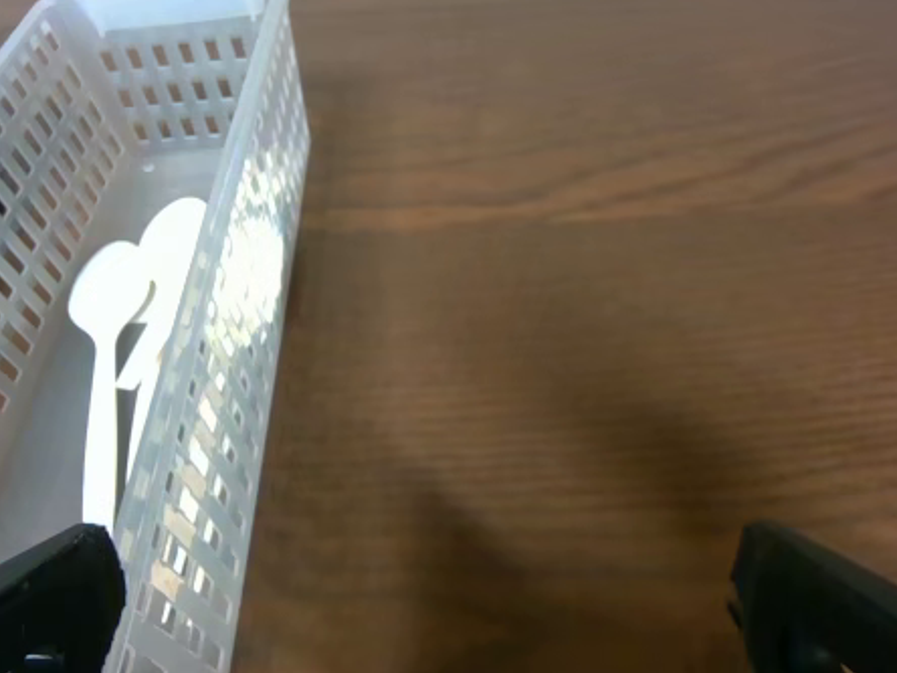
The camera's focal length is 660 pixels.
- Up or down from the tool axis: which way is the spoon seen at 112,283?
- Down.
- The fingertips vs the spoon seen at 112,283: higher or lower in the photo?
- Lower.
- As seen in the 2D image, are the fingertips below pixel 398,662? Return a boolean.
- False.
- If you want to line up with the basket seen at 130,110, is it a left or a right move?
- Left.
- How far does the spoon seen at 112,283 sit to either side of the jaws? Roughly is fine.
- Left by 139 millimetres.
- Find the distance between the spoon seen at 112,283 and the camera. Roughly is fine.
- 297 millimetres.
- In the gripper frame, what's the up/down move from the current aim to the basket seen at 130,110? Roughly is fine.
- Up by 38 millimetres.
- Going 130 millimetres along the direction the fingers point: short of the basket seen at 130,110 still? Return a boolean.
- True
